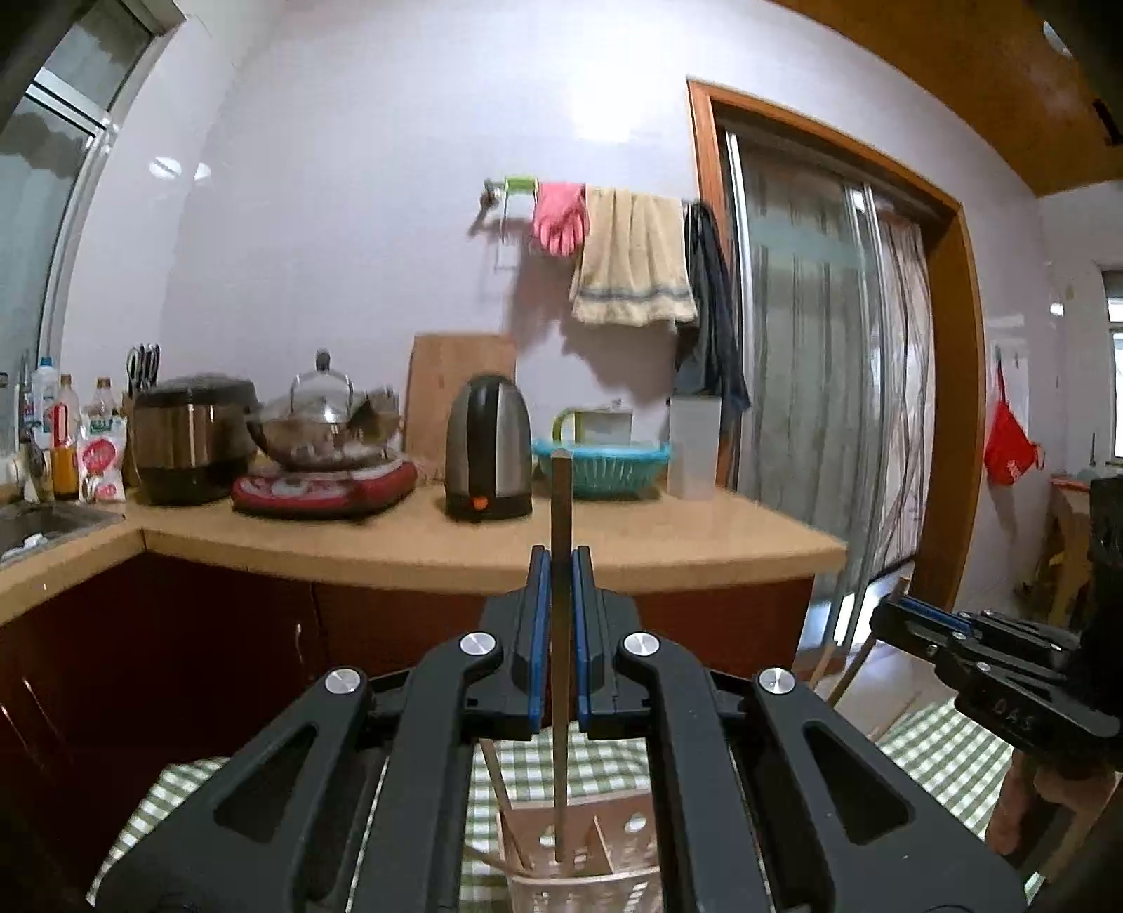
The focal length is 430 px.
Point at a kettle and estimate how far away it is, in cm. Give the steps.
Position in the image: (489, 423)
Opposite edges: (488, 374), (488, 520)
Size in pixels = 520 - 374 = 146 px
True size: about 22.0 cm
Distance from the camera = focal length * true size / size in pixels = 430 * 22.0 / 146 = 64.8 cm
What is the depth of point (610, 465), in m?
0.791
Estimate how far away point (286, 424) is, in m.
0.619
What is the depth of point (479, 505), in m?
0.640
